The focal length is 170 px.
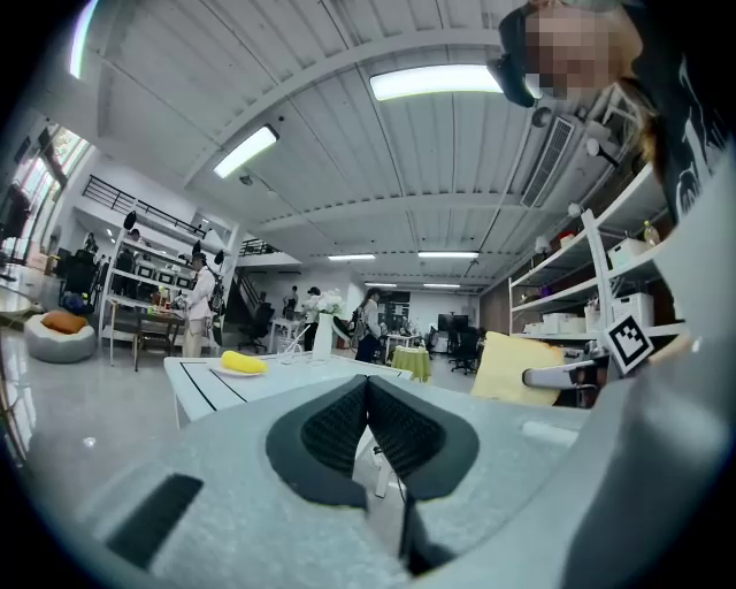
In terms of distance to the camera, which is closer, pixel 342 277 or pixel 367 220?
pixel 367 220

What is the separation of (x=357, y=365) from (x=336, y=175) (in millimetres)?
2503

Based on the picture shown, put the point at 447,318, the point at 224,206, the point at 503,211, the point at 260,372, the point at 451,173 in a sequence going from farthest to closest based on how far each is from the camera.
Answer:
the point at 447,318 > the point at 224,206 > the point at 503,211 > the point at 451,173 > the point at 260,372

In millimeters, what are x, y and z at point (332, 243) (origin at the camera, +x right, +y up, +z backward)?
(-932, 1243, -4446)

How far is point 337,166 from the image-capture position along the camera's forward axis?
2.052 meters

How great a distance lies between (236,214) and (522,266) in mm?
6879

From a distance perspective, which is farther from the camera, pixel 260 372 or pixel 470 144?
pixel 470 144

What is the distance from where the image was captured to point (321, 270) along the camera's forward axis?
541.0 centimetres

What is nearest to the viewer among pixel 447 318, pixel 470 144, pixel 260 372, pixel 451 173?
pixel 260 372

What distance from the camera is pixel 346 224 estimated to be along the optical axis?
350.8 cm

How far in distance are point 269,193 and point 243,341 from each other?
3429 mm

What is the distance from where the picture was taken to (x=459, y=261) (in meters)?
4.425

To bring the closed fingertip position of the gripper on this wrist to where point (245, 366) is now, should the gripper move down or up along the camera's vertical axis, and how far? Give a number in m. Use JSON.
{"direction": "down", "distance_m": 0.192}

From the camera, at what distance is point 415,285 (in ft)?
17.541

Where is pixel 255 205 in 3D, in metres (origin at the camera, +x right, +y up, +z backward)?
(-2.301, 1.745, -2.993)

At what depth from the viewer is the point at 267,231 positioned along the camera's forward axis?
3900mm

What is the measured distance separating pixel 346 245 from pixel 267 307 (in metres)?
2.569

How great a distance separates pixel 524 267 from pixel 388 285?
3798mm

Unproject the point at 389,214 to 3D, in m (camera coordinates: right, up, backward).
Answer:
(0.380, 1.379, -2.997)

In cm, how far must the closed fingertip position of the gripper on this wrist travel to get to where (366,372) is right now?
68.1

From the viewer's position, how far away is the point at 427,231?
3.361 meters

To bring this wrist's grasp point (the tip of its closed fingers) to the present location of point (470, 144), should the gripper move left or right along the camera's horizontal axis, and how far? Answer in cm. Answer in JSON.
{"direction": "right", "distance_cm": 113.1}

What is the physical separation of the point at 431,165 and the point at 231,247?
409.1 centimetres

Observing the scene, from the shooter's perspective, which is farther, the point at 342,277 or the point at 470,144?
the point at 342,277

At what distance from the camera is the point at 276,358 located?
2.291 ft

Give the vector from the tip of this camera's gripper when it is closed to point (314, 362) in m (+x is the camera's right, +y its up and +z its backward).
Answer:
(-0.254, -0.280, -0.634)

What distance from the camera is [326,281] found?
5.334 metres
